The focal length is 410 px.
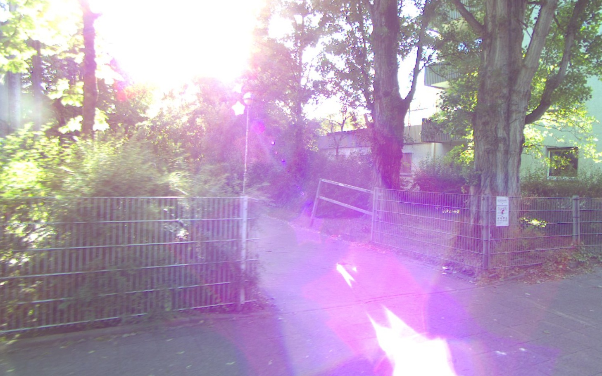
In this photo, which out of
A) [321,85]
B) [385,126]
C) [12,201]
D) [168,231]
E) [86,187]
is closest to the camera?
[12,201]

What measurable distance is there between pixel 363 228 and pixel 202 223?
6.02 meters

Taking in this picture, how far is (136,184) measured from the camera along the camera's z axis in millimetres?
4181

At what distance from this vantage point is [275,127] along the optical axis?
684 inches

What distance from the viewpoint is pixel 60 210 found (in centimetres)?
329

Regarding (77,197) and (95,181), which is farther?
(95,181)

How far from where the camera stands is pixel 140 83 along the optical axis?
4551cm

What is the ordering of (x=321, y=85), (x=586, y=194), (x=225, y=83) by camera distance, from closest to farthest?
(x=586, y=194), (x=321, y=85), (x=225, y=83)

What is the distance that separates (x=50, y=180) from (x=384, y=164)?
331 inches

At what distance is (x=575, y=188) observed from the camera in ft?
28.8

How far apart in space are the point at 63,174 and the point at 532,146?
14845mm

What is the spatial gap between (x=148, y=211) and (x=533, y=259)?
5900 millimetres

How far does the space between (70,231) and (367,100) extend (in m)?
9.17

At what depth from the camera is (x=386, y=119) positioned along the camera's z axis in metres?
10.6

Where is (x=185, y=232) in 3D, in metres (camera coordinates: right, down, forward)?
(-1.22, 0.45, 4.29)

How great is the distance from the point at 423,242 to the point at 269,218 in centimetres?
420

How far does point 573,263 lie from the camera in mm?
6692

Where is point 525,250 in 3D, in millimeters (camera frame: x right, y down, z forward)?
(3690, 987, 6779)

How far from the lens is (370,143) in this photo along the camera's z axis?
35.4 feet

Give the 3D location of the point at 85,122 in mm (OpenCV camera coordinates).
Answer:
(-4133, -1205, 7686)

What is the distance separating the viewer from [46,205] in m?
3.29

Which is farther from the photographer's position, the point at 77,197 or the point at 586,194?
the point at 586,194

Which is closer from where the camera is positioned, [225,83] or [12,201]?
[12,201]
